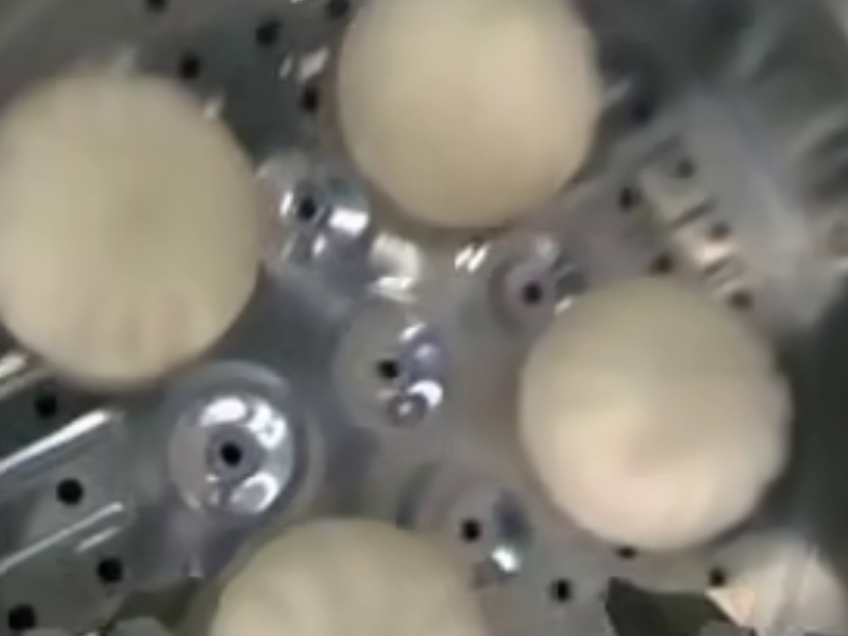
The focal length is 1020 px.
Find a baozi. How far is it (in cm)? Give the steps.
Location: (347, 615)
Edges: (213, 606), (478, 606)
Size in pixels = 478 - 213 = 265 px
Physical size ≈ 6.7 cm
Distance = focal length * physical size / size in pixels = 1020 * 6.7 / 265 = 25.8 cm
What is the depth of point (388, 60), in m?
0.272
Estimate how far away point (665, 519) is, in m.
0.271
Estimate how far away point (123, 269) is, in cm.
23.9
